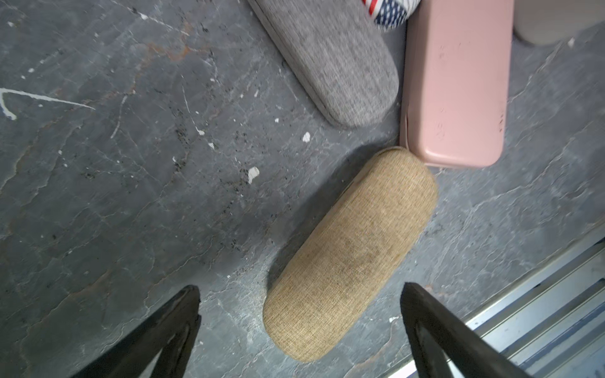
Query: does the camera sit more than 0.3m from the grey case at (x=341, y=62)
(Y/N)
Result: N
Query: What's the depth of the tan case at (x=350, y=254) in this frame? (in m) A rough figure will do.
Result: 0.14
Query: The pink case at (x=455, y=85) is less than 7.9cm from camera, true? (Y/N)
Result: N
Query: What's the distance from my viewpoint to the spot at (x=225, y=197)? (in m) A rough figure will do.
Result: 0.17
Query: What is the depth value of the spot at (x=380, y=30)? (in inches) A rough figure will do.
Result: 7
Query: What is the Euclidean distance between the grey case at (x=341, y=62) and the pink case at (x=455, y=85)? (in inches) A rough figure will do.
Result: 3
